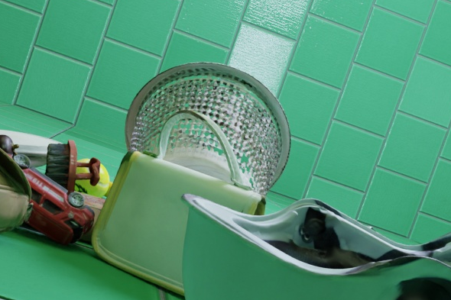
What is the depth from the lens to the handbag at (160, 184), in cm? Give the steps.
Edges: (223, 131), (99, 257)
Physical size across the line of sight ~ 18.2 cm
Apparent size = sqrt((223 - 99)**2 + (257 - 131)**2) = 177 px
Focal length ~ 700 px
Depth = focal length * physical size / apparent size = 700 * 18.2 / 177 = 72.0 cm
